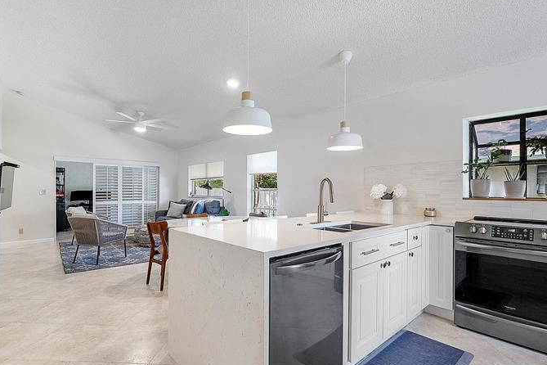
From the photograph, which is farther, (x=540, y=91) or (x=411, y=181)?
(x=411, y=181)

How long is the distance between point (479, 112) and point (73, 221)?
19.0 feet

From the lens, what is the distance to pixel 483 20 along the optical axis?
2271mm

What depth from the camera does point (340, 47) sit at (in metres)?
2.75

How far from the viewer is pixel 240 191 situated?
20.3 ft

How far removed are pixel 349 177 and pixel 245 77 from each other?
196 cm

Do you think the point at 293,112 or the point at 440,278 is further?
the point at 293,112

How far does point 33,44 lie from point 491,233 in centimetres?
529

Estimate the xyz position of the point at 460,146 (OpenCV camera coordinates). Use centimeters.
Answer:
(201, -38, 304)

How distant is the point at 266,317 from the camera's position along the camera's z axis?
1277 mm

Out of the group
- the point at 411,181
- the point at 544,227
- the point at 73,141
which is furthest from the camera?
the point at 73,141

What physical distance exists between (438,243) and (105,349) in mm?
2977

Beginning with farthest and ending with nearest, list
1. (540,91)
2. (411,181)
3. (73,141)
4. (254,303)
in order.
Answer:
1. (73,141)
2. (411,181)
3. (540,91)
4. (254,303)

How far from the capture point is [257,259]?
1.31 m

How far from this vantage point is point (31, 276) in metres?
3.83

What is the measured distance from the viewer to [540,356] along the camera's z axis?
2045mm

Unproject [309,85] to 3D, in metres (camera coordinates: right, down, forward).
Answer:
(0.46, -1.22, 3.61)

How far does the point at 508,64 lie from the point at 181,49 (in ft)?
10.8

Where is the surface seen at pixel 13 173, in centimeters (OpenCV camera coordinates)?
(-394, -13, 424)

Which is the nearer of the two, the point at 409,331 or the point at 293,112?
the point at 409,331

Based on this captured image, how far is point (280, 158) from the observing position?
5.17 m

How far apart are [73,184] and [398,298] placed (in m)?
8.54

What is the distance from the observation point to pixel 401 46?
2.66 meters
